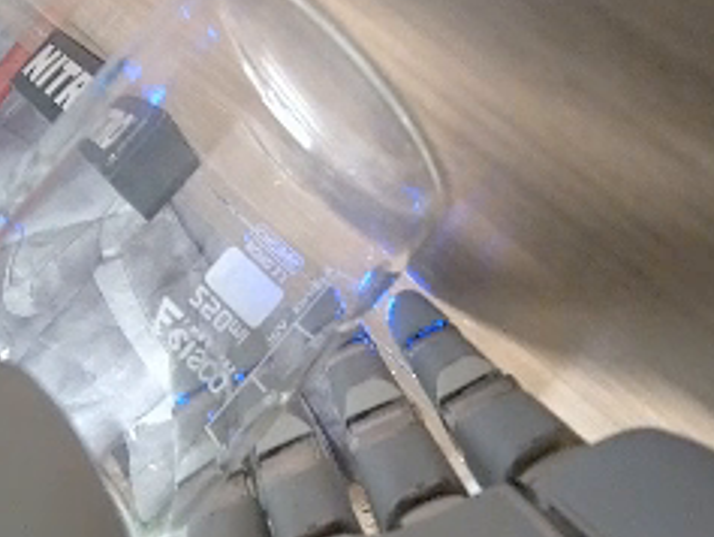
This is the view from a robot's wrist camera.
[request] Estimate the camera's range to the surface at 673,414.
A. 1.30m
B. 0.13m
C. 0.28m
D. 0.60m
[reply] B
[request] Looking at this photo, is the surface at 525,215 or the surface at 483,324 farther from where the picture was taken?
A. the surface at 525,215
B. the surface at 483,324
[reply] B
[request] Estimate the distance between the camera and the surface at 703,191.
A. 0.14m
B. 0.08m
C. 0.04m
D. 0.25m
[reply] B
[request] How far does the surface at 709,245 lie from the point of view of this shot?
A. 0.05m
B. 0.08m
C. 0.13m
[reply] B
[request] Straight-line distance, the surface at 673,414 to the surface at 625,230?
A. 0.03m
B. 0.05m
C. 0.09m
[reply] B
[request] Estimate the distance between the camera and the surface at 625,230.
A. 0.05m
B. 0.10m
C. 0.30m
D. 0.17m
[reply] B
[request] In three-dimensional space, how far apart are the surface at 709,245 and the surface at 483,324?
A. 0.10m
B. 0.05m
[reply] A
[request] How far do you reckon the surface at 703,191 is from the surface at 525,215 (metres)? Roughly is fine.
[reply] 0.04m
